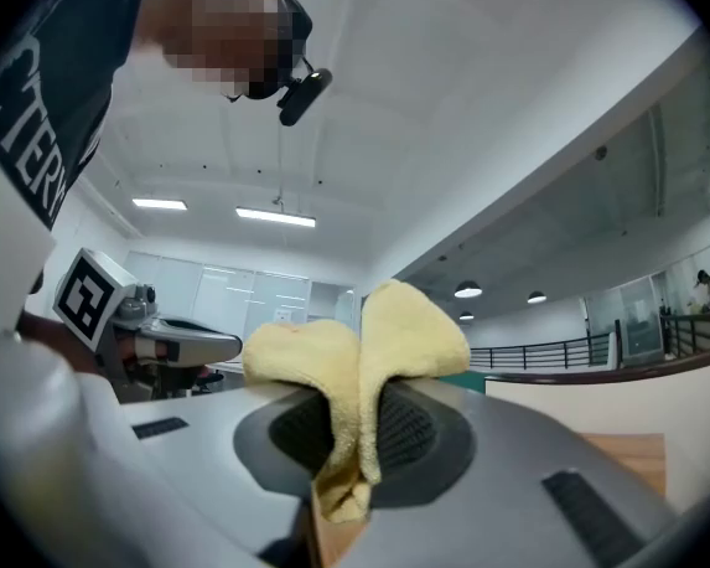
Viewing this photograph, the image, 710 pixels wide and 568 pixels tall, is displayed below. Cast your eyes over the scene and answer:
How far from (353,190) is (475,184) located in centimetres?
224.3

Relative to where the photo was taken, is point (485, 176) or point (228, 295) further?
point (228, 295)

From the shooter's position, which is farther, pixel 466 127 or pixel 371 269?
pixel 371 269

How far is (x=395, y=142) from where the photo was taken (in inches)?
86.14

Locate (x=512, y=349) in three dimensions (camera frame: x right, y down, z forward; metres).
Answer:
(5.975, 2.581, 5.687)

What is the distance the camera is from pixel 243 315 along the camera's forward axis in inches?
120.36

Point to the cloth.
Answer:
(358,385)

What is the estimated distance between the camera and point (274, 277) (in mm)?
3401

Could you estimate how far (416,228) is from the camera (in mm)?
2187

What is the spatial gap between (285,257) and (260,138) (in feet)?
7.051

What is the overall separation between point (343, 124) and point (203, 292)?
358.1 cm

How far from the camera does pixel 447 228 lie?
1.632 meters

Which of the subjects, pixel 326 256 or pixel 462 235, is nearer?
pixel 462 235

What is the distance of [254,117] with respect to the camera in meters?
1.815

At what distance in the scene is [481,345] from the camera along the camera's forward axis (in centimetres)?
702.9

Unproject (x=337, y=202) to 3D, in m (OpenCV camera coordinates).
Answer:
(-0.327, -1.491, 3.251)

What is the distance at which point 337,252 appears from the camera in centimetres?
395.8

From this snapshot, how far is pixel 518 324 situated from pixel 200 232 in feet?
32.363
